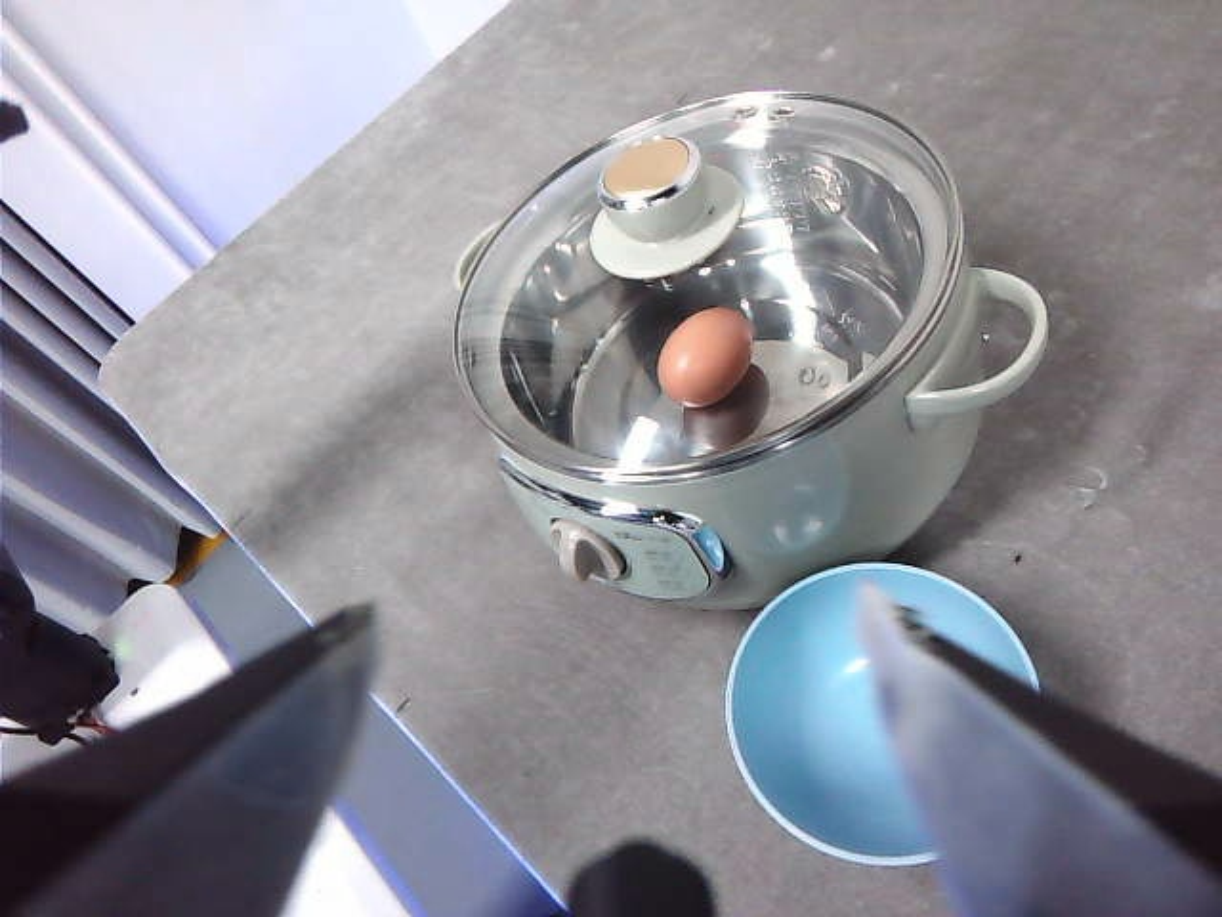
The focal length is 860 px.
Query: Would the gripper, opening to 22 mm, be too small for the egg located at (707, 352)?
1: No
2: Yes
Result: 2
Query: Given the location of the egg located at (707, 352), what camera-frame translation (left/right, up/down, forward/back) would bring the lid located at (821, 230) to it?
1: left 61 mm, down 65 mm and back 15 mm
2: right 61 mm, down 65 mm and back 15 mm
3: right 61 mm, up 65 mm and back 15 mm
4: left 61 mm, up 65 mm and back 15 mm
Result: 1
